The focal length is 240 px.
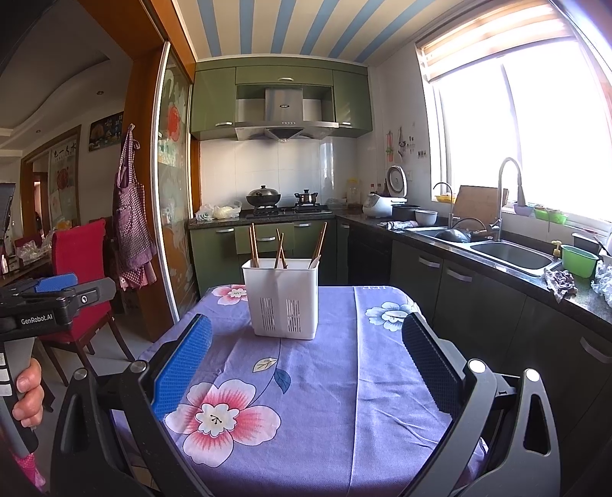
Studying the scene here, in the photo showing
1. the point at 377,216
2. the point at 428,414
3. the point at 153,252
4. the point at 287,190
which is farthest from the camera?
the point at 287,190

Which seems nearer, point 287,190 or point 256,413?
point 256,413

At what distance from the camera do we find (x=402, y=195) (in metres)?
1.673

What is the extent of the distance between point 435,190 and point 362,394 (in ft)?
5.470

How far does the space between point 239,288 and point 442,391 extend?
713mm

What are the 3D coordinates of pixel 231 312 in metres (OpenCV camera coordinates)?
(-0.189, 0.155, 0.582)

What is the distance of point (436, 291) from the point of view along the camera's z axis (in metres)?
0.863

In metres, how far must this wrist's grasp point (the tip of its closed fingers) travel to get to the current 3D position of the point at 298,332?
0.353

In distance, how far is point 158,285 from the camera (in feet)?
4.317

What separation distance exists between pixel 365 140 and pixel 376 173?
428 millimetres

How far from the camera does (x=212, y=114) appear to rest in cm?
174.8

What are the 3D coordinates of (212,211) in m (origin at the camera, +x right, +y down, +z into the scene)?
(-0.837, -0.376, 2.030)

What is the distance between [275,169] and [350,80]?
1.262 m

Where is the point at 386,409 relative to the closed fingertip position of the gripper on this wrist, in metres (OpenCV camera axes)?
(0.119, 0.191, 0.143)

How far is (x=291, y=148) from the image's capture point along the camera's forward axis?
2351 millimetres

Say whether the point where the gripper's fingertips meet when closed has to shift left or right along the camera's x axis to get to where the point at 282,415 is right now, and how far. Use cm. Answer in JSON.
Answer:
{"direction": "left", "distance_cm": 3.3}

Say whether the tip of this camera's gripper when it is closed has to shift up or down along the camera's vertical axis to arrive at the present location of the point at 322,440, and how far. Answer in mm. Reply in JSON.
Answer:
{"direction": "down", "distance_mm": 206}

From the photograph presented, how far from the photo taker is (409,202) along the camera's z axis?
180.6cm

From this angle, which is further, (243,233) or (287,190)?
(287,190)

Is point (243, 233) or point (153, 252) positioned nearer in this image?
point (153, 252)

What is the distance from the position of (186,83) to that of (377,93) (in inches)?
72.44

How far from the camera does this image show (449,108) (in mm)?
1288

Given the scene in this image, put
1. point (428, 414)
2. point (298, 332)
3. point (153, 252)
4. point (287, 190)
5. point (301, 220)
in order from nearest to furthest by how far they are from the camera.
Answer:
1. point (428, 414)
2. point (298, 332)
3. point (153, 252)
4. point (301, 220)
5. point (287, 190)

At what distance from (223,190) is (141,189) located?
1.178 m

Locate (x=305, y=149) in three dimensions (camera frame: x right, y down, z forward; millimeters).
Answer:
(17, -1115, 2387)

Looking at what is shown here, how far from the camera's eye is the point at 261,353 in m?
0.421

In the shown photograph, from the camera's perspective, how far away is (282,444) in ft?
0.747
